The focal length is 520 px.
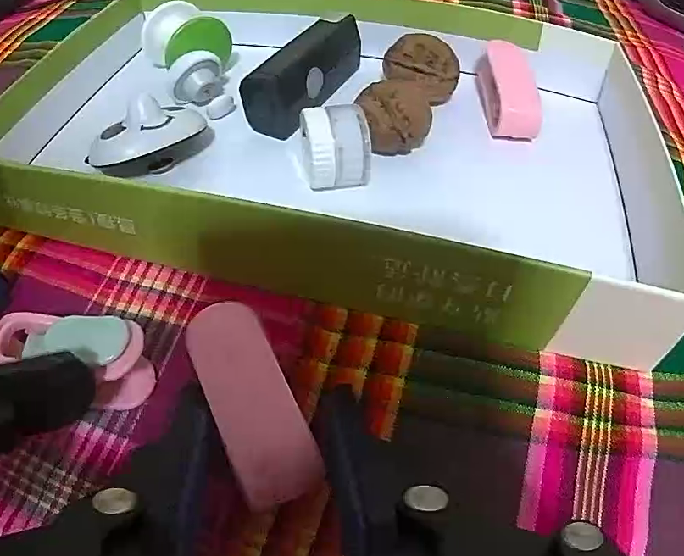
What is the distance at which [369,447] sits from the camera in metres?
0.098

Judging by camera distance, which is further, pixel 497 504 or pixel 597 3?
pixel 597 3

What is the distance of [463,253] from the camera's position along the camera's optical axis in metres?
0.119

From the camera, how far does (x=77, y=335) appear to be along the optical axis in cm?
11.6

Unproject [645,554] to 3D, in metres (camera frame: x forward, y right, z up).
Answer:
(0.104, 0.081, -0.070)

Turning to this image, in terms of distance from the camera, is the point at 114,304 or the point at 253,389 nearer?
the point at 253,389

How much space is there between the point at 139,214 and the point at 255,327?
51mm

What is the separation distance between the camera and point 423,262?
12.4cm

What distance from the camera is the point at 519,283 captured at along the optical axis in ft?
0.398

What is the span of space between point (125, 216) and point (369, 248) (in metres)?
0.070

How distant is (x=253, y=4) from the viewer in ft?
0.732

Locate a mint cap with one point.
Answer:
[80, 346]

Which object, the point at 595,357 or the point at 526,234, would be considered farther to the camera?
the point at 526,234

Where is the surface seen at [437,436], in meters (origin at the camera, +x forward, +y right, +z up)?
(0.126, 0.025, -0.039)

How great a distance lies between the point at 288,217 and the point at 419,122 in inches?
3.05

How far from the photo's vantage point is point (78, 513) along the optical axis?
0.227 feet

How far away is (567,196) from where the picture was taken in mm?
181

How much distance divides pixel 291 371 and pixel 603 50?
0.640 ft

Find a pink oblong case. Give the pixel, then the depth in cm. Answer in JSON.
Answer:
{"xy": [258, 422], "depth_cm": 10.4}

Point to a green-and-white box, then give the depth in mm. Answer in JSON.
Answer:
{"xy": [267, 244], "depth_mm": 133}
